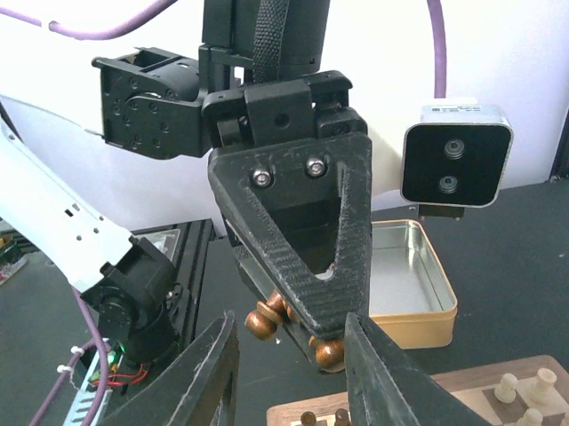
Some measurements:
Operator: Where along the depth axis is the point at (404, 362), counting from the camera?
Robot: 2.5 inches.
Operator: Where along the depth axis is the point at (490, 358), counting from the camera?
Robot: 14.6 inches.
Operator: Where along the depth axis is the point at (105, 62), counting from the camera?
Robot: 8.7 inches.
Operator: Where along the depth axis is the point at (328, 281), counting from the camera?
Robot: 4.0 inches.
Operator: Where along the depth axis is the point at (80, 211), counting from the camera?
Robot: 13.5 inches.
